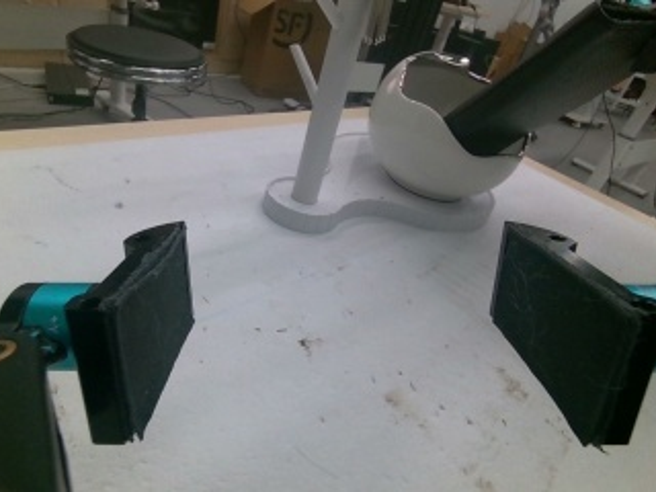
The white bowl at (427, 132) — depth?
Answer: Maybe 34 centimetres.
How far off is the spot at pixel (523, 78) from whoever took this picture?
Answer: 28 centimetres, roughly.
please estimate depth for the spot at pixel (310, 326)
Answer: Somewhere near 24 centimetres.
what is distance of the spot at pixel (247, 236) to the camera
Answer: The spot at pixel (247, 236) sits about 29 centimetres away.
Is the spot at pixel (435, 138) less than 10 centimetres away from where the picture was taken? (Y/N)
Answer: N
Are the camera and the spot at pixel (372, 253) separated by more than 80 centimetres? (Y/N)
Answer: N
